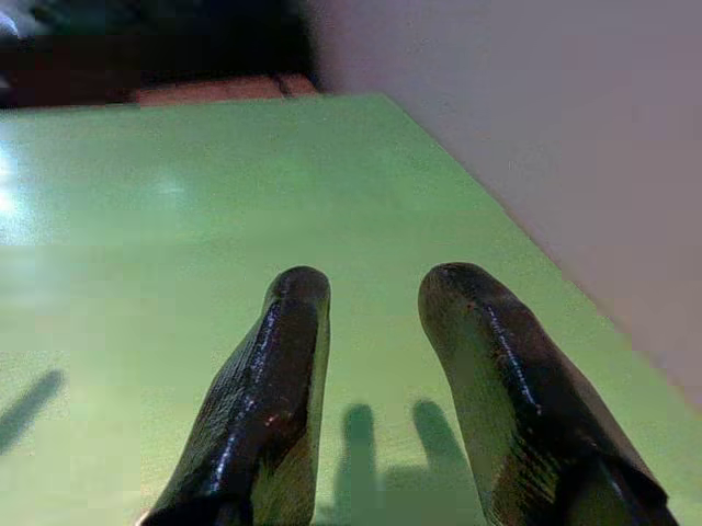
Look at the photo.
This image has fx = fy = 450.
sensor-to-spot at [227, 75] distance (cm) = 87.1
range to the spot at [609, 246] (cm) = 28.7
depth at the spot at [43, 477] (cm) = 19.6
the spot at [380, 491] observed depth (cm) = 19.7
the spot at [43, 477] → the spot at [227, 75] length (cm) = 82.6
